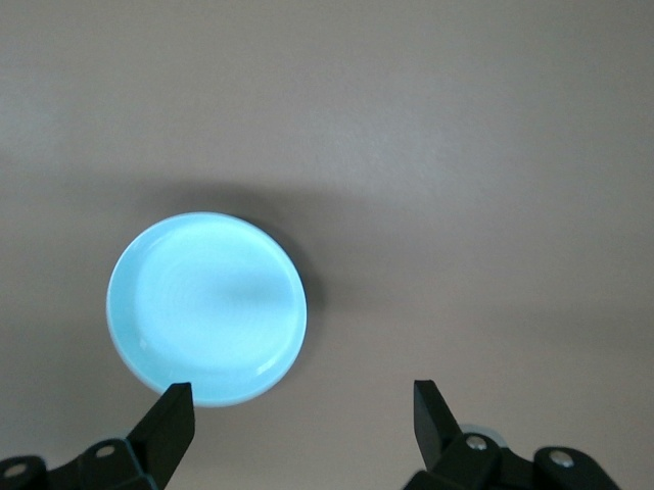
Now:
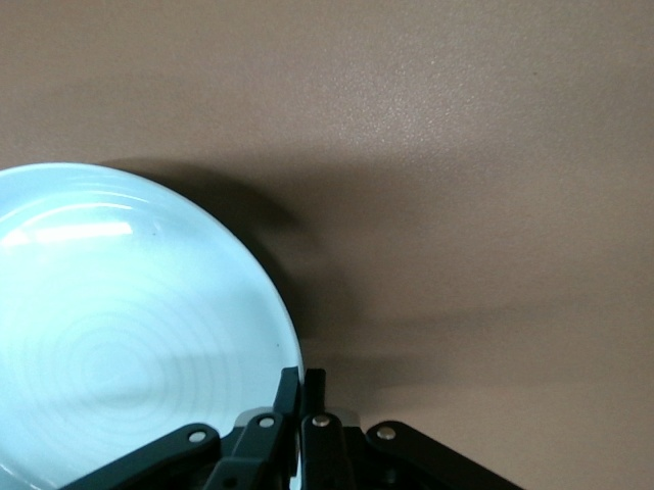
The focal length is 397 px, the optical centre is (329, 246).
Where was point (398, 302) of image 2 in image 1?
[344, 300]
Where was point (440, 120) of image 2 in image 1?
[380, 232]
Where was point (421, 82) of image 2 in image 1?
[376, 215]
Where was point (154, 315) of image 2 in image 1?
[238, 279]
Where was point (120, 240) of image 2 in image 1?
[236, 243]
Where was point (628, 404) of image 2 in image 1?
[429, 368]
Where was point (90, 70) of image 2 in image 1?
[246, 171]
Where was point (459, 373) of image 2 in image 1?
[362, 337]
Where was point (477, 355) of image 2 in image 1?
[372, 331]
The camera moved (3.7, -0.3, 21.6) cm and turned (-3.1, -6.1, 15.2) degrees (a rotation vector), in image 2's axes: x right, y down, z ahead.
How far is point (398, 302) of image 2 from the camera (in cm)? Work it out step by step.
In image 1: (344, 300)
Lens distortion: small
Corrected for the turn = (344, 300) rotated by (3.1, 6.1, -15.2) degrees = (397, 268)
Disparity in y = 268 - 302 = -34 px
Pixels from centre = 268 - 246 = 22 px
Depth = (focal length * move down - pixels from centre * move ahead) / disparity = (397 * (-0.3) - 22 * 21.6) / (-34) = (-119.1 - 475.2) / (-34) = -594.3 / (-34) = 17.5 cm
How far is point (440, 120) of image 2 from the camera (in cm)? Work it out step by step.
In image 1: (380, 232)
Lens distortion: small
Corrected for the turn = (380, 232) rotated by (3.1, 6.1, -15.2) degrees = (415, 191)
Disparity in y = 191 - 120 = 71 px
Pixels from centre = 191 - 246 = -55 px
Depth = (focal length * move down - pixels from centre * move ahead) / disparity = (397 * (-0.3) - (-55) * 21.6) / 71 = (-119.1 - (-1188)) / 71 = 1068.9 / 71 = 15.1 cm
